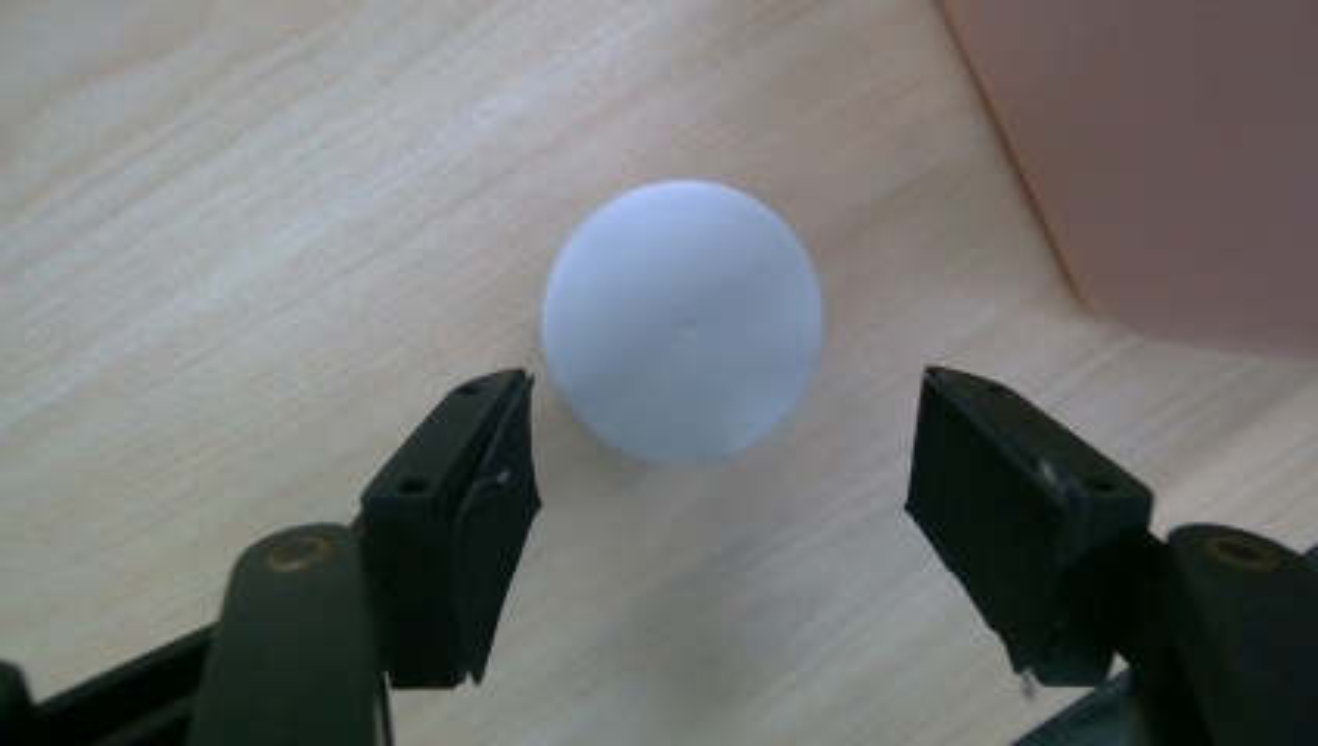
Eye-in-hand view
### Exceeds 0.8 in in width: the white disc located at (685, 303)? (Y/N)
Y.

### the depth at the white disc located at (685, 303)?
93 mm.

